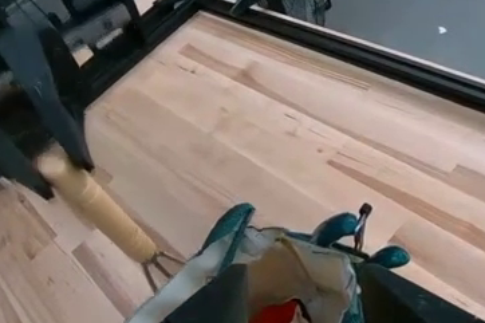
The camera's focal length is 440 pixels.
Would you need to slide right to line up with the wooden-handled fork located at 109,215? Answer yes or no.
No
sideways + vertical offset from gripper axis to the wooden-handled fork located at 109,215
Left 9.8 cm, down 3.1 cm.
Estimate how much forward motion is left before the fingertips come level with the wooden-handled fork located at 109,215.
Approximately 12.0 cm.
